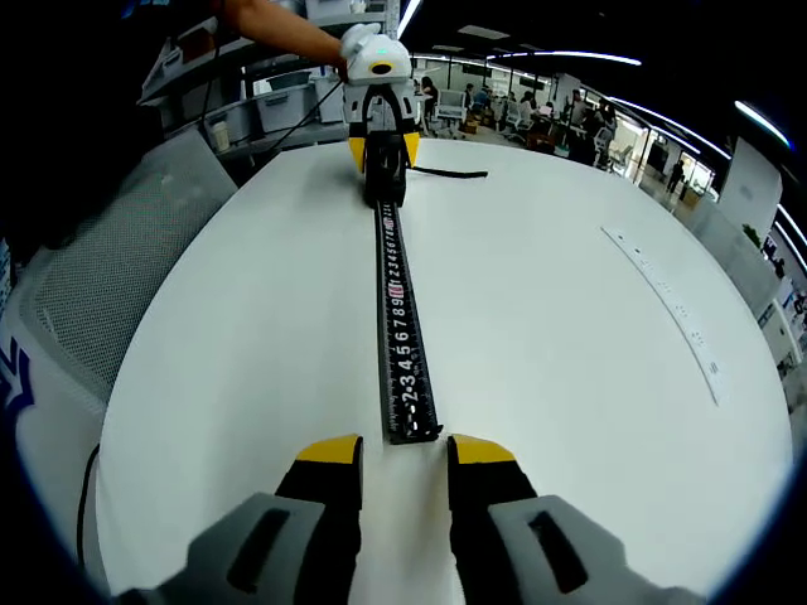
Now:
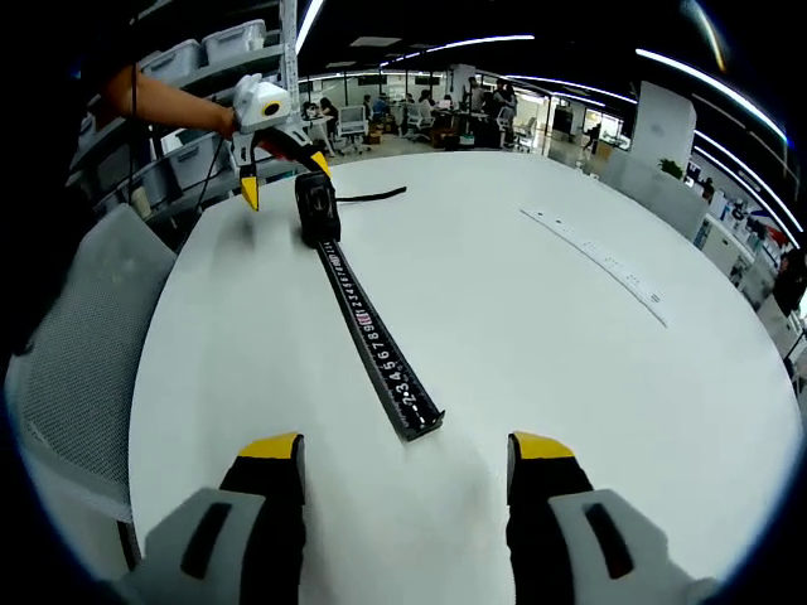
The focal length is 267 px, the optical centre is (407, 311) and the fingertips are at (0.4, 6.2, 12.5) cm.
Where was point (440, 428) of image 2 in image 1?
[431, 441]
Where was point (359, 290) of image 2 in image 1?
[403, 259]
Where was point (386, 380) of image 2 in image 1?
[392, 365]
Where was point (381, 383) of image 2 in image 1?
[385, 368]
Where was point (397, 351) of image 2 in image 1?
[419, 336]
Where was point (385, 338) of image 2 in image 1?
[410, 318]
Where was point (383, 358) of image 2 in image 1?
[400, 340]
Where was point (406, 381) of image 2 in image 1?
[415, 374]
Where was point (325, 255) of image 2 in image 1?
[380, 216]
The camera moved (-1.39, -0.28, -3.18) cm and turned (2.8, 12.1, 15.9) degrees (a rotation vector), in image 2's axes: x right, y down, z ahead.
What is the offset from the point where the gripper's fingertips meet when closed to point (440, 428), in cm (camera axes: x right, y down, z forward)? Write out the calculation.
Same point in image 1: (431, 441)
Lens distortion: too large to triangulate
Depth ≈ 15.9 cm
Right of the camera ≈ 2.1 cm
Down from the camera ≈ 7.5 cm
Offset = (right, down, depth) - fingertips = (2.1, 7.5, 15.9) - (0.4, 6.2, 12.5) = (1.7, 1.3, 3.4) cm
Between the fingers? no
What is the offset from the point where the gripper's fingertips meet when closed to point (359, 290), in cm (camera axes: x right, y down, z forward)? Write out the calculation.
Same point in image 1: (403, 259)
Lens distortion: small
With the camera's turn undone = (403, 259) rotated by (-2.8, -12.1, -15.9) degrees = (334, 282)
Disparity in x = 334 - 359 = -25 px
Pixels from centre = 334 - 407 = -73 px
Depth = (focal length · move right - pixels from centre · move ahead) / disparity = (267 · (-1.39) - (-73) · (-3.18)) / (-25) = (-371.13 - 232.14) / (-25) = -603.27 / (-25) = 24.1 cm
Right of the camera = (x - centre x) · depth / focal length = (359 - 407) · 24.1 / 267 = -4.3 cm
Down from the camera = (y - centre y) · depth / focal length = (290 - 311) · 24.1 / 267 = -1.9 cm
Offset = (right, down, depth) - fingertips = (-4.3, -1.9, 24.1) - (0.4, 6.2, 12.5) = (-4.7, -8.1, 11.6) cm
Between the fingers? no
